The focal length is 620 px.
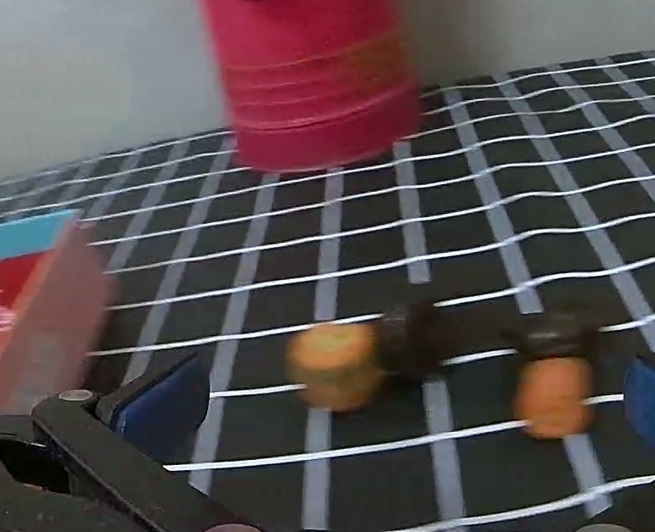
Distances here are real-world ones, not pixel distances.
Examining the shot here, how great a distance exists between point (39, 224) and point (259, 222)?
13.2 centimetres

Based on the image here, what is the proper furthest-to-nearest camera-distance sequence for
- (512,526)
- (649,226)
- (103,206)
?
(103,206)
(649,226)
(512,526)

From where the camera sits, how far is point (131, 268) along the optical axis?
371mm

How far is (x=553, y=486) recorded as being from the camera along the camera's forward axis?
18.7 cm

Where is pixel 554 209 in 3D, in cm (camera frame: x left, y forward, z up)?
(-12.0, 32.1, 2.9)

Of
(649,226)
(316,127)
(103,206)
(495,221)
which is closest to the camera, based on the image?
(649,226)

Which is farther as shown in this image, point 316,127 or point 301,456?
point 316,127

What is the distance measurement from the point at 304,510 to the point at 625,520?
0.162 meters

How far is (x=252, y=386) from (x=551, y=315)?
0.126m

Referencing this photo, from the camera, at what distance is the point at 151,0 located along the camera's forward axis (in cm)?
50.4

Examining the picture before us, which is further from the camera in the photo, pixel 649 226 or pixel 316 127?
pixel 316 127

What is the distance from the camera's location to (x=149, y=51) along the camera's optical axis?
0.528 metres

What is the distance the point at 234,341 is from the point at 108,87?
0.359 meters

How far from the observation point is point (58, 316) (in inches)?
10.96

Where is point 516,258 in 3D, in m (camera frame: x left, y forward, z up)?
(-0.090, 0.295, 0.003)

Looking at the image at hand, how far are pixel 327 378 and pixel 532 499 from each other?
3.36 inches

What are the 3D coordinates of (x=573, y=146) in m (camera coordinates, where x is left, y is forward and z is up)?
(-0.154, 0.374, 0.075)

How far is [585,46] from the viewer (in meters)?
0.507

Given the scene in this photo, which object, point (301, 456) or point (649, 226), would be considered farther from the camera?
point (649, 226)

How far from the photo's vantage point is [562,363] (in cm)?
20.6

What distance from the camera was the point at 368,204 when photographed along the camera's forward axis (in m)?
0.371

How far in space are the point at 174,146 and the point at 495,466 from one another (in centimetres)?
41.8

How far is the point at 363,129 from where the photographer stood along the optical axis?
0.418 meters
